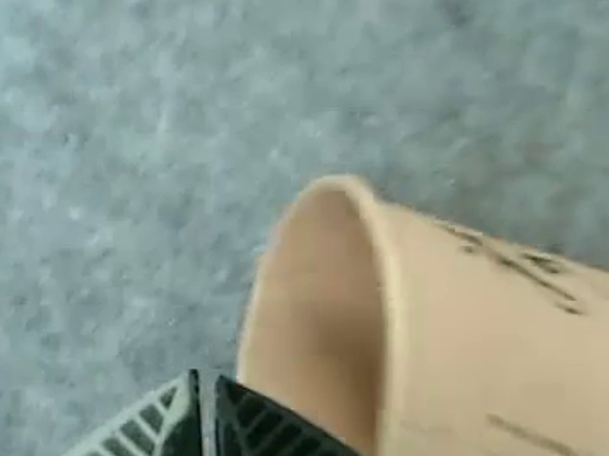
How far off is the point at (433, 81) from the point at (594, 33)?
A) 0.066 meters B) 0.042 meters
B
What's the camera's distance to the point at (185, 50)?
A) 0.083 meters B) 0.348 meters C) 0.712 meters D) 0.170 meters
D
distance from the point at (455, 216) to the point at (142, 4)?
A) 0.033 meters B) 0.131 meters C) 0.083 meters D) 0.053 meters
C
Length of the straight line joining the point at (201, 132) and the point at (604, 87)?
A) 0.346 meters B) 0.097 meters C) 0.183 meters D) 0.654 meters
B
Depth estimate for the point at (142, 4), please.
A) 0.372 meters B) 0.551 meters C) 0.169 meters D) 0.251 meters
C
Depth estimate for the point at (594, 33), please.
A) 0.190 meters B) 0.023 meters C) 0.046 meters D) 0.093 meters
A
